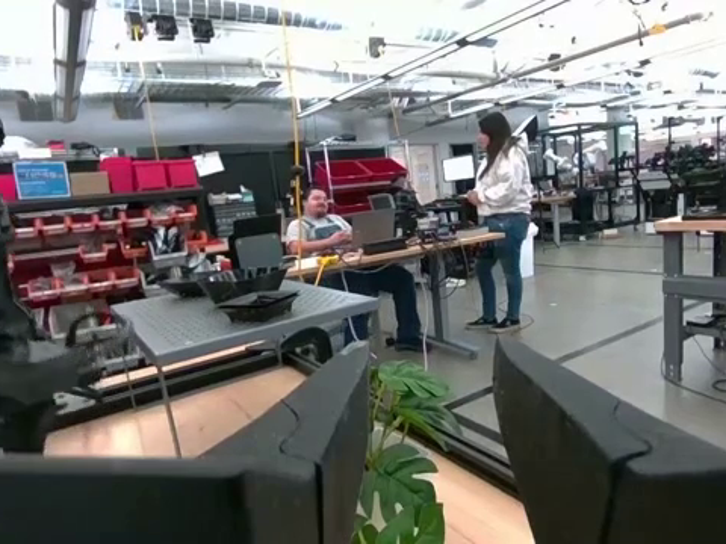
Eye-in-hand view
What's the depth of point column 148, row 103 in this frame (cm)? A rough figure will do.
around 432 centimeters
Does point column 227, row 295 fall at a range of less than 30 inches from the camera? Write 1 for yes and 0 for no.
1
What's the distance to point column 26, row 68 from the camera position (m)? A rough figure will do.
around 3.83 meters
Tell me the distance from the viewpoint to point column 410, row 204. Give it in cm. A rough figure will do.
around 311 centimeters
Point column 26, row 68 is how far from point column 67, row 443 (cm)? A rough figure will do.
around 430 centimeters
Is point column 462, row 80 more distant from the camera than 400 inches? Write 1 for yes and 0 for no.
0
